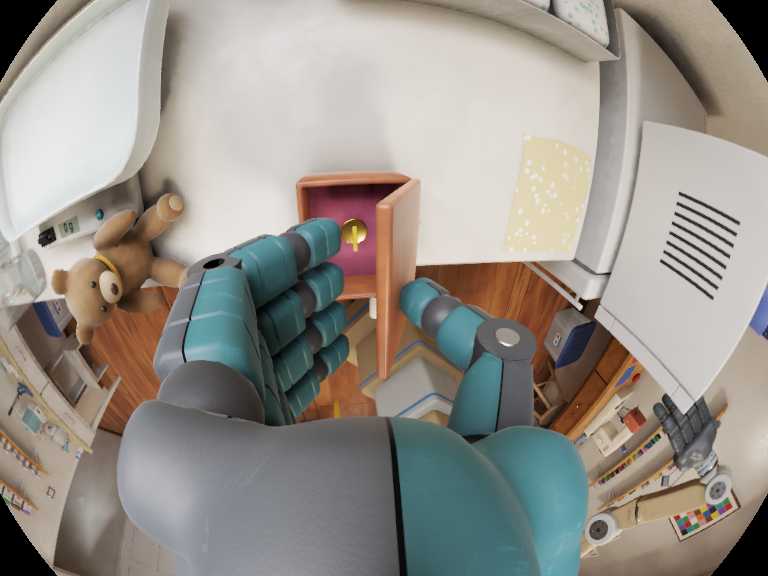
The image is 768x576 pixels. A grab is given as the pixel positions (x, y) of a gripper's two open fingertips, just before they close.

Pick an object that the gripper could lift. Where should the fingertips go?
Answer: [[158, 189], [195, 218]]

